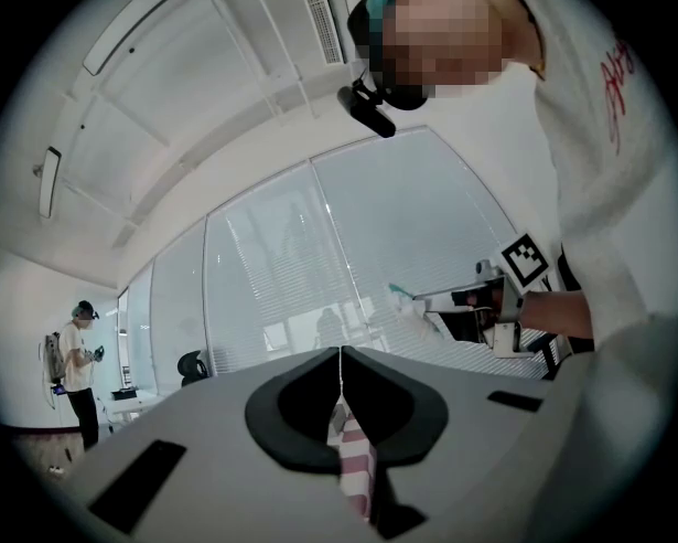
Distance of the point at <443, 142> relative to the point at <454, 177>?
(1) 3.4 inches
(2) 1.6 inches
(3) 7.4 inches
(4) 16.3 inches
(4)
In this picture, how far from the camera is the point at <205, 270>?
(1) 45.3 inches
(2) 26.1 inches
(1)
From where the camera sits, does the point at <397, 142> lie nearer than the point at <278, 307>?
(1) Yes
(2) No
(2)
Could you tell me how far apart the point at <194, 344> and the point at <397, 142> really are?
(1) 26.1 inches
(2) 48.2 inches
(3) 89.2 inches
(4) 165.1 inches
(3)
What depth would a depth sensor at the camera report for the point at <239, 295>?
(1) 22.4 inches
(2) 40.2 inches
(2)
